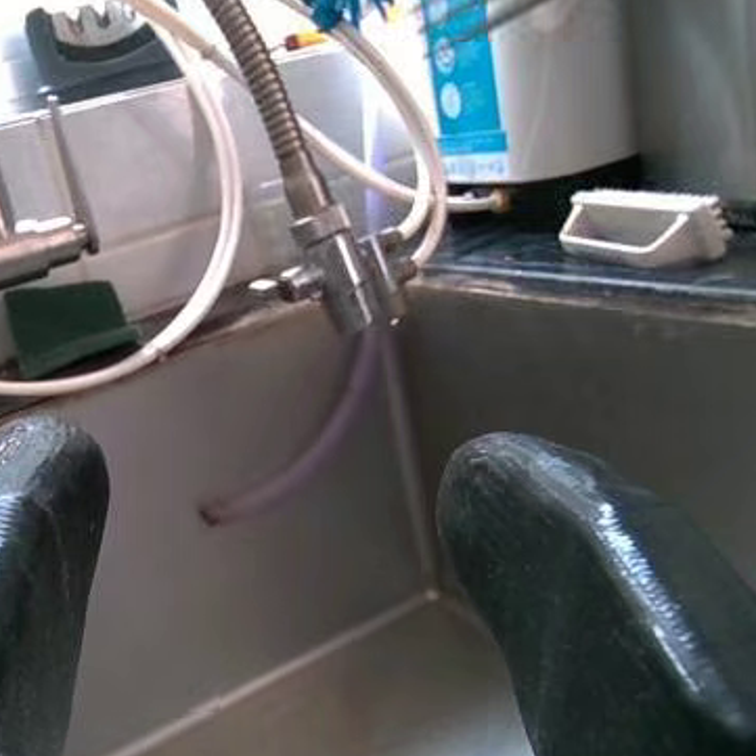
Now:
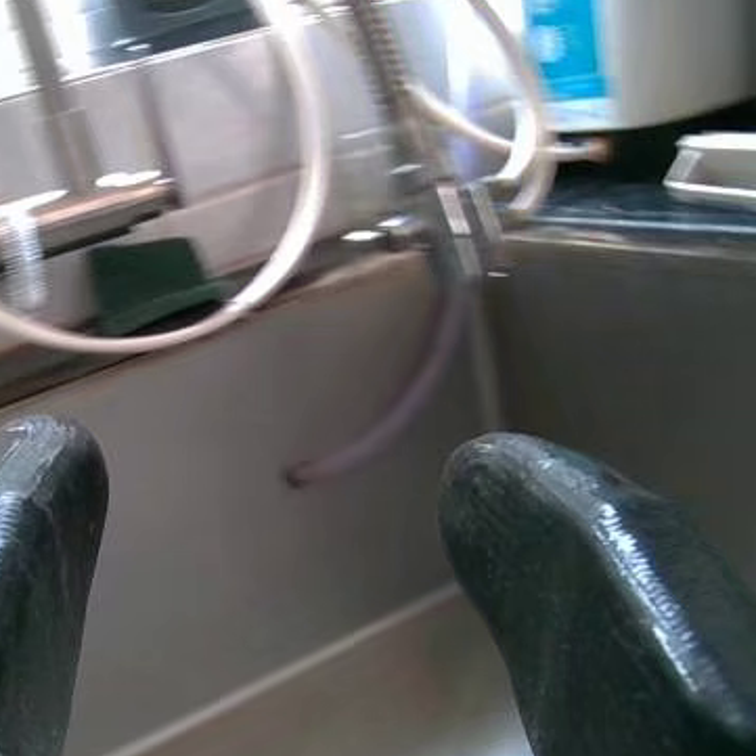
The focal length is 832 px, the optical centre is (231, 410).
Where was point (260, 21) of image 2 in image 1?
[180, 72]
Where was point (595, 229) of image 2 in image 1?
[492, 278]
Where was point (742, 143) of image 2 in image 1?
[622, 200]
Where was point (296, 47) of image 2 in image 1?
[214, 96]
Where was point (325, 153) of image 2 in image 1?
[242, 201]
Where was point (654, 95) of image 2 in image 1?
[546, 151]
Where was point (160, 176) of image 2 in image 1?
[77, 222]
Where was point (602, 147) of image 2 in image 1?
[500, 199]
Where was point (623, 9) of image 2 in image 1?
[516, 72]
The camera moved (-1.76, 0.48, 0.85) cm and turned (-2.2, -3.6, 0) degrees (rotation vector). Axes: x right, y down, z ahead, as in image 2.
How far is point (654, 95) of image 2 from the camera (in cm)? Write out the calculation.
Same point in image 1: (546, 151)
Lens distortion: small
With the camera's turn undone = (546, 151) rotated by (2.2, 3.6, 0) degrees = (612, 108)
Disparity in x = 612 − 654 = -42 px
Pixels from centre = 612 − 231 = 381 px
Depth = (focal length × move right − pixels from centre × move ahead) / disparity = (832 × (-1.76) − 381 × 0.85) / (-42) = (-1464.32 − 323.85) / (-42) = -1788.17 / (-42) = 42.6 cm
